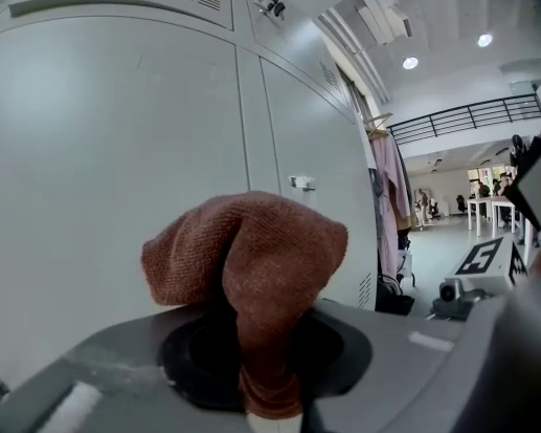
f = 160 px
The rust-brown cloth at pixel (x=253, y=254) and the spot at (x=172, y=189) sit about 6 cm from each other.
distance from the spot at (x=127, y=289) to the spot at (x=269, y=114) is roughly 17 cm
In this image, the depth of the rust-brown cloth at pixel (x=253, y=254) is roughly 5 cm.
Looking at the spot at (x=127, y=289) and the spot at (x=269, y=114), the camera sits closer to the spot at (x=127, y=289).
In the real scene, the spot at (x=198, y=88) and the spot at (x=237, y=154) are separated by 6 cm, point to point.
